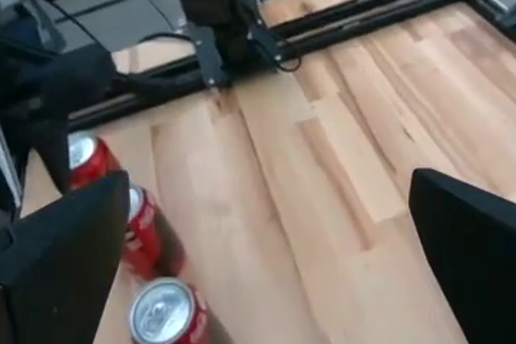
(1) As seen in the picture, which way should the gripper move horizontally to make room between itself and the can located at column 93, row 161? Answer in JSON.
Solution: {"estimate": "right"}
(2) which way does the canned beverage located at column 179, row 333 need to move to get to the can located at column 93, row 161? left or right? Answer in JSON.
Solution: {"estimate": "left"}
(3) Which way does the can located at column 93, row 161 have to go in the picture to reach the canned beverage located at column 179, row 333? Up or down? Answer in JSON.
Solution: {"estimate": "down"}
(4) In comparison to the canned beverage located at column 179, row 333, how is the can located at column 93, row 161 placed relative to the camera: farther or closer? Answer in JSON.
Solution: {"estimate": "farther"}
